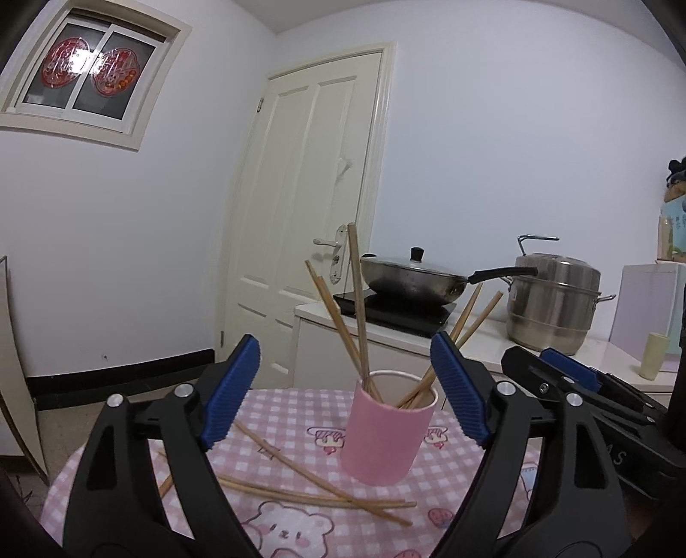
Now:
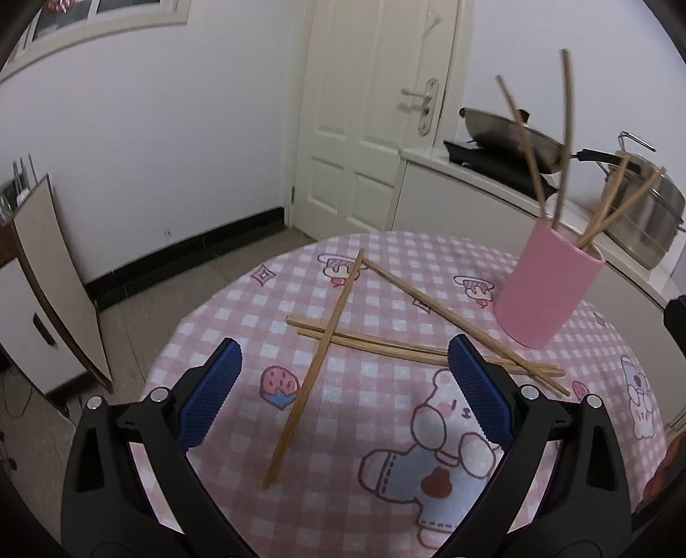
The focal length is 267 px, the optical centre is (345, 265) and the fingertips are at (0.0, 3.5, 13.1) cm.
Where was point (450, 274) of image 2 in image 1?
[305, 427]
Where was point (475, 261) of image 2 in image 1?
[337, 412]
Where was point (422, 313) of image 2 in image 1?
[264, 459]
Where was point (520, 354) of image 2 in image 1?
[356, 493]
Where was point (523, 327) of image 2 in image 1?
[369, 468]
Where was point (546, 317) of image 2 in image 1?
[390, 459]
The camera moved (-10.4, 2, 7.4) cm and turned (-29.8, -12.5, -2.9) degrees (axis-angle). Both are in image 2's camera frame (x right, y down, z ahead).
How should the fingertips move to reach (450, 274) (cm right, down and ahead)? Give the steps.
Match in image 1: (305, 427)
Lens distortion: too large to triangulate
Depth by eye ≈ 28.7 cm
Right of the camera ≈ 11.9 cm
Down from the camera ≈ 1.0 cm
Offset = (right, down, depth) - fingertips = (11.9, 1.0, 28.7) - (0.0, 3.5, 13.1) = (11.9, -2.5, 15.6) cm
Would the fingertips close on that exact spot? no
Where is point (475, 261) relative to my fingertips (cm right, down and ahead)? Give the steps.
Match in image 1: (337, 412)
Lens distortion: too large to triangulate
Depth by eye ≈ 32.0 cm
Right of the camera ≈ 16.9 cm
Down from the camera ≈ -0.6 cm
Offset = (right, down, depth) - fingertips = (16.9, -0.6, 32.0) - (0.0, 3.5, 13.1) = (16.9, -4.1, 18.9) cm
Would the fingertips close on that exact spot? no
